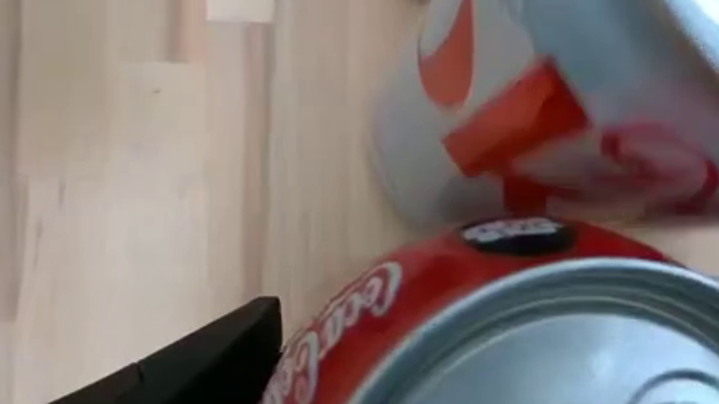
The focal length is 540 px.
The picture puts the silver can at (628, 103) at a depth of 0.061 metres.
The distance separating the surface at (172, 368) and the silver can at (628, 103) is roughly 0.068 metres.
Looking through the camera, the surface at (172, 368) is about 0.075 metres away.
Seen from the camera, the surface at (102, 110) lies at a depth of 0.306 metres.
Comparing the surface at (461, 37) with the surface at (15, 62), the object at greater depth is the surface at (15, 62).
